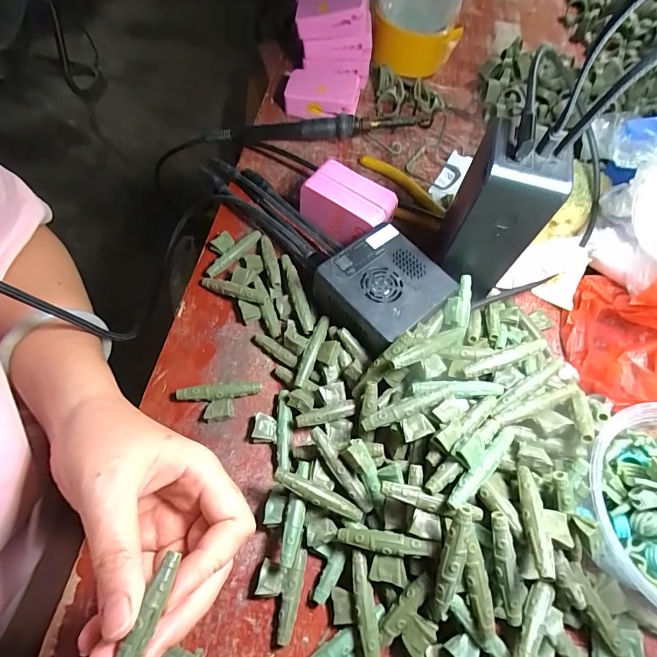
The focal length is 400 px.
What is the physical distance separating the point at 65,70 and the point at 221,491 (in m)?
1.841

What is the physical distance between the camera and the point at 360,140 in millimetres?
404

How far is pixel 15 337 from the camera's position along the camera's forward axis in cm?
25.9

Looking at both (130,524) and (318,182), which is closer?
(130,524)

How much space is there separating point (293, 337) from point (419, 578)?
161 mm

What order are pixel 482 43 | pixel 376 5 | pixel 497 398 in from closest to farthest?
1. pixel 497 398
2. pixel 376 5
3. pixel 482 43

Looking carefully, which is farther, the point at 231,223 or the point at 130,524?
the point at 231,223

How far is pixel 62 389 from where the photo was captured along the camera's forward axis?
0.228 m

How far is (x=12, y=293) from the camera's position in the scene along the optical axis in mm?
210

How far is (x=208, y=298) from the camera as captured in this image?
0.313 metres

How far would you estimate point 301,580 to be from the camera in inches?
8.90

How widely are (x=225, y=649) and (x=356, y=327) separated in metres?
0.199

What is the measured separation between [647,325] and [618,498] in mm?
137

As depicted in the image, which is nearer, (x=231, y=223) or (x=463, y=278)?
(x=463, y=278)

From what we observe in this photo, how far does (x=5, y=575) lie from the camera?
0.776 feet

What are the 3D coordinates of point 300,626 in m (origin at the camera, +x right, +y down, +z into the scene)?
(-0.016, 0.167, 0.225)

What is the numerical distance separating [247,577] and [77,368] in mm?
160

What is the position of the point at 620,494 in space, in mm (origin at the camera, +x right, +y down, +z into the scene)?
(167, 95, 228)

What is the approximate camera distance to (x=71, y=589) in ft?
0.735

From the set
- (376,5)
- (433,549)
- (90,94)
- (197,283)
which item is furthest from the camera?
(90,94)

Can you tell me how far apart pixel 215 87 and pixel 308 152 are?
1209mm

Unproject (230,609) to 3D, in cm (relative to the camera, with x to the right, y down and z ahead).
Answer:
(-5.5, 15.8, 22.5)

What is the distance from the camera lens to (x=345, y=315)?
280 mm
